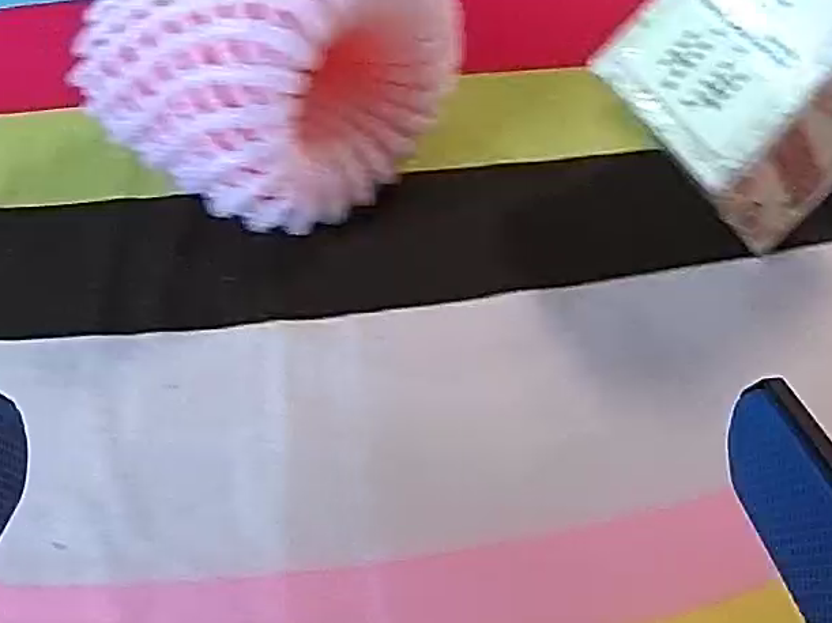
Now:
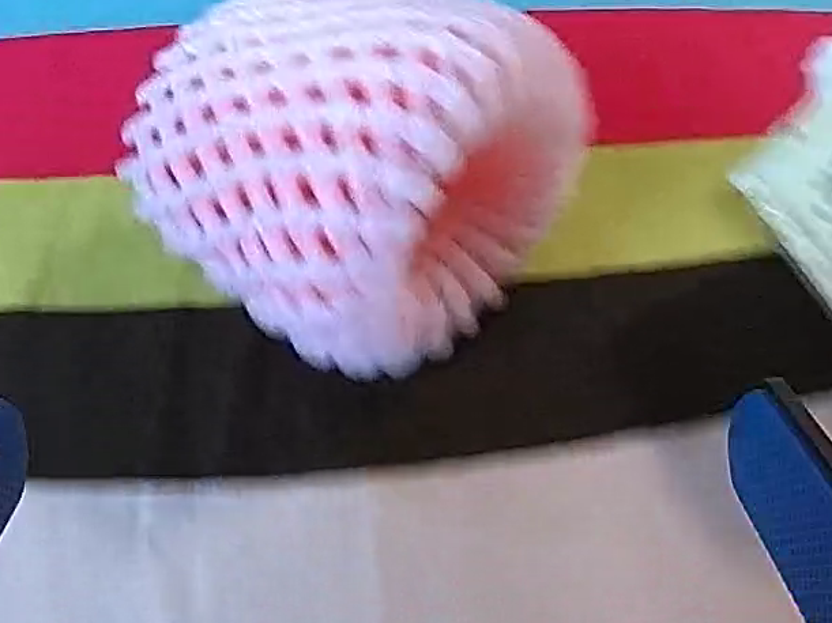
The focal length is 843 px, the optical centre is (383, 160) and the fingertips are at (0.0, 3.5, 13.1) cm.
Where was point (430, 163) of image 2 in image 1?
[306, 28]
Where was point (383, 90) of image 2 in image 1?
out of view
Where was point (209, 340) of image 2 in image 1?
[149, 223]
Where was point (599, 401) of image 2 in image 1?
[492, 268]
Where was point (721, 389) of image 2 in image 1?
[602, 256]
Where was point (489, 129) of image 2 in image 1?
[360, 9]
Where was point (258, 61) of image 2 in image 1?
out of view
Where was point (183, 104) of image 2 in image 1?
[118, 11]
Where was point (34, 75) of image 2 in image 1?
[4, 36]
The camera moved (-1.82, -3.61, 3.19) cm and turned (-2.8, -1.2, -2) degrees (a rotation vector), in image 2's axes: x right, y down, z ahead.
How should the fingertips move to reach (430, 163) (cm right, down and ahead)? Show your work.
Match in image 1: (306, 28)
Lens distortion: small
Corrected for the turn = (306, 28) rotated by (2.8, 1.2, 2) degrees = (329, -17)
Parallax in y = -17 - 163 = -180 px
Pixels from centre = -17 - 160 = -177 px
Depth = (focal length × move down - pixels from centre × move ahead) / parallax = (843 × (-3.61) - (-177) × 3.19) / (-180) = (-3043.23 - (-564.63)) / (-180) = -2478.6 / (-180) = 13.8 cm
Right of the camera = (x - centre x) × depth / focal length = (430 - 383) × 13.8 / 843 = 0.8 cm
Down from the camera = (y - centre y) × depth / focal length = (163 - 160) × 13.8 / 843 = 0.0 cm
From the fingertips = (right, down, depth) - fingertips = (0.8, 0.0, 13.8) - (0.0, 3.5, 13.1) = (0.8, -3.5, 0.7) cm
Would closing now pinch that exact spot? no
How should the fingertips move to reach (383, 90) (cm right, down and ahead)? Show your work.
Match in image 1: out of view, so can't triangulate
Estimated depth ≈ 13.8 cm
Right of the camera = (x - centre x) × depth / focal length = (383 - 383) × 13.8 / 843 = 0.0 cm
Down from the camera = (y - centre y) × depth / focal length = (90 - 160) × 13.8 / 843 = -1.1 cm
From the fingertips = (right, down, depth) - fingertips = (0.0, -1.1, 13.8) - (0.0, 3.5, 13.1) = (0.0, -4.6, 0.7) cm
Would closing now pinch that exact spot? no
